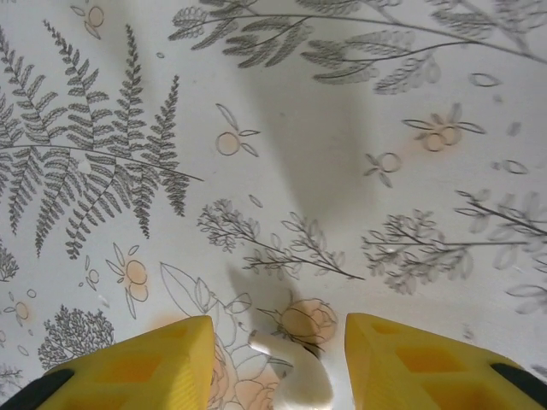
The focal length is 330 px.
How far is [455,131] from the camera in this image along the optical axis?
0.088 metres

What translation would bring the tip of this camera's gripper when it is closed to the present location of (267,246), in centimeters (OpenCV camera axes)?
(-0.4, -2.2, 1.9)

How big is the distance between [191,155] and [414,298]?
0.087m

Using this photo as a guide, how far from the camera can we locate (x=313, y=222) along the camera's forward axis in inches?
4.17

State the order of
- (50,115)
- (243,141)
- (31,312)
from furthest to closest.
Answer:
(31,312) → (50,115) → (243,141)

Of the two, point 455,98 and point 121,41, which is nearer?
point 455,98

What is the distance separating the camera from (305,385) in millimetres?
109

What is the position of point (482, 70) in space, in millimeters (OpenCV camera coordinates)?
(53, -34, 84)

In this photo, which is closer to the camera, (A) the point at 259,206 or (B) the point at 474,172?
(B) the point at 474,172

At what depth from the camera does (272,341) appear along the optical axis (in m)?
0.116

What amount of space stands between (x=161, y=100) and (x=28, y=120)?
0.073m

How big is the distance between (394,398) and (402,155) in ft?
0.202

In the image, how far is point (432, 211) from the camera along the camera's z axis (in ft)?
0.305

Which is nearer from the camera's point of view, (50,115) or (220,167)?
(220,167)

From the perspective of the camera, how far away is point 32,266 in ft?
0.521

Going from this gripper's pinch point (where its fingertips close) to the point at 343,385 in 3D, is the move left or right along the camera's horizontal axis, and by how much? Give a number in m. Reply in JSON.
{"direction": "right", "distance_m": 0.021}

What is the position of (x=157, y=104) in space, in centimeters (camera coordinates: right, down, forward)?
(-4.3, -3.6, 12.1)

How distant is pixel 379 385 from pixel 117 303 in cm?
11.7

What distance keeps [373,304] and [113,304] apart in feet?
0.357

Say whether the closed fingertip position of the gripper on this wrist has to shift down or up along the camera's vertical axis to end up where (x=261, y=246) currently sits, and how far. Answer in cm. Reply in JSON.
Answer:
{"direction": "up", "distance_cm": 2.1}

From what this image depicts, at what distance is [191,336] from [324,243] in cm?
4.9

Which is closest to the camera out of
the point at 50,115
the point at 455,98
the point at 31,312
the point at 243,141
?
the point at 455,98

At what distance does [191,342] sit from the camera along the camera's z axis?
0.074 meters

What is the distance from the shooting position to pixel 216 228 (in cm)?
11.9

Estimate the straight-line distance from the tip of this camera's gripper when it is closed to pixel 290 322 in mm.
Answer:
21

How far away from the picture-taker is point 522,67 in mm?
81

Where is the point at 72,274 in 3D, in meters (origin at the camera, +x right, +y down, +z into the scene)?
(-0.092, 0.032, 0.150)
